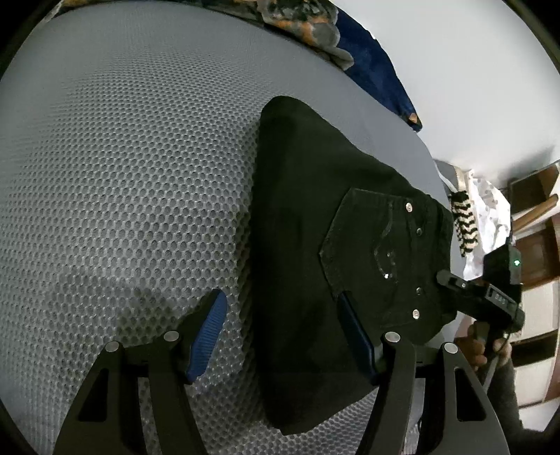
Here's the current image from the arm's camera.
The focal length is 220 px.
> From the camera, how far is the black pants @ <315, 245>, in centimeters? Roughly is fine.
13
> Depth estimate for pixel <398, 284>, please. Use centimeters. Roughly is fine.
17
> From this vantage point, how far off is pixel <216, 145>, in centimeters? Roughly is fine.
15
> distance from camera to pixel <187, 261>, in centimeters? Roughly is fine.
12
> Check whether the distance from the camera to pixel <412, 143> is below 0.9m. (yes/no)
Yes.
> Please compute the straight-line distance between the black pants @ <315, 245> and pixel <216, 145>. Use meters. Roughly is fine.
0.11
